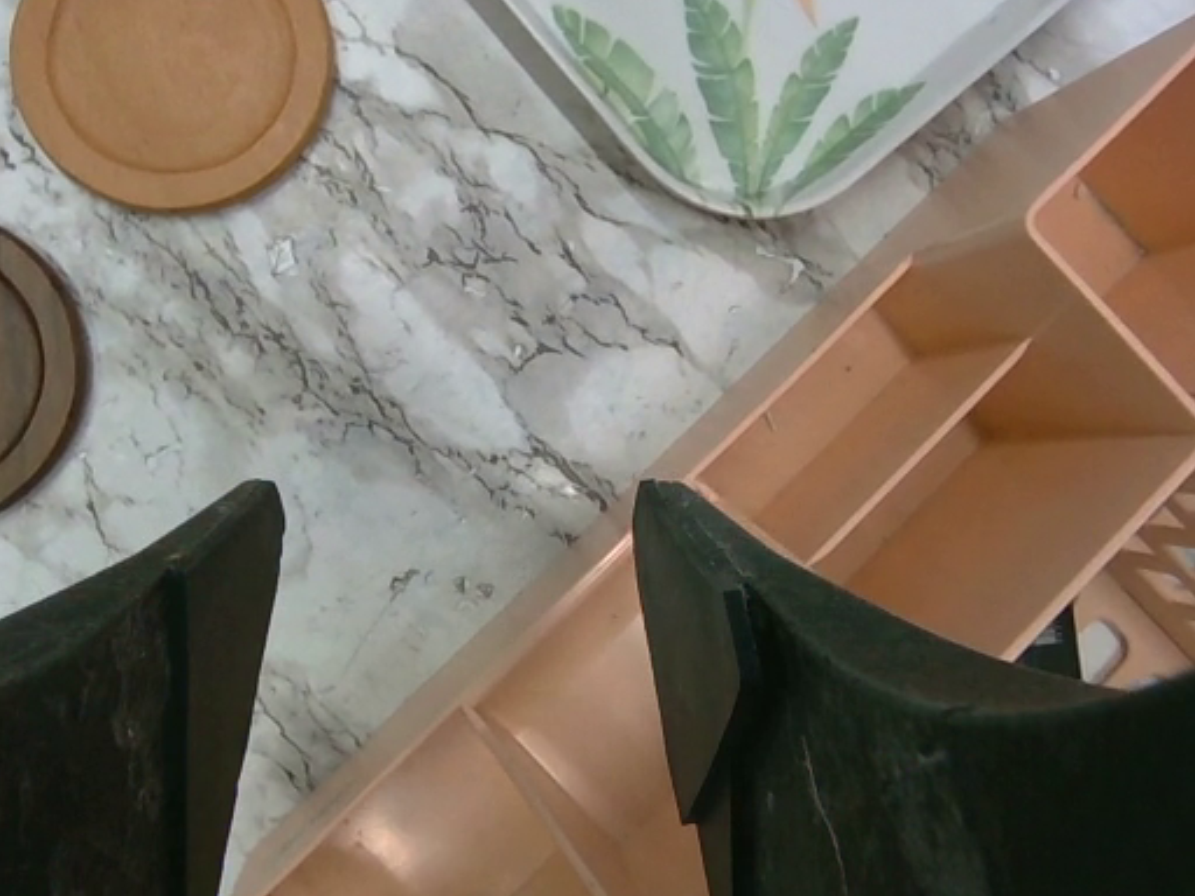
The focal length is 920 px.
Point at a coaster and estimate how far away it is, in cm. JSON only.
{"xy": [171, 31], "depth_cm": 25.9}
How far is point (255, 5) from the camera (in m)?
0.261
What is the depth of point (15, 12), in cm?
26.2
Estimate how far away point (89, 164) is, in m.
0.255
